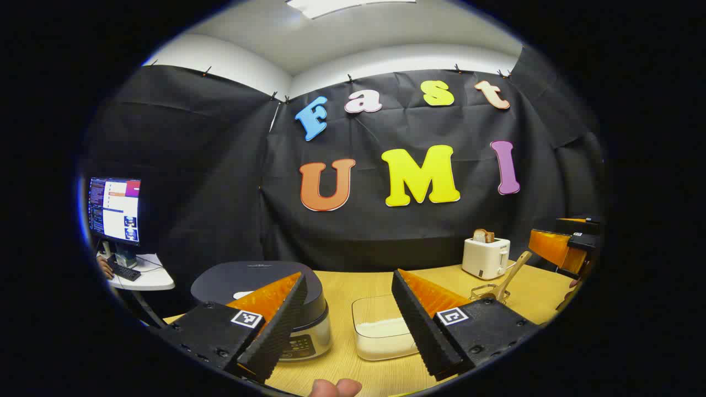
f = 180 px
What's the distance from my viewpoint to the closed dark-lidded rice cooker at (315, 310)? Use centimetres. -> ~16.5cm.
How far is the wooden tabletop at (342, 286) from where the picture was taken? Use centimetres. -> ~58.8cm.
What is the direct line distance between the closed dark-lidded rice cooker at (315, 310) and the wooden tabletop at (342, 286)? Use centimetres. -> ~47.9cm.
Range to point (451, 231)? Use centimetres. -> ~64.2cm.
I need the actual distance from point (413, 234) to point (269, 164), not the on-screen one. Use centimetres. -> ~92.9cm.
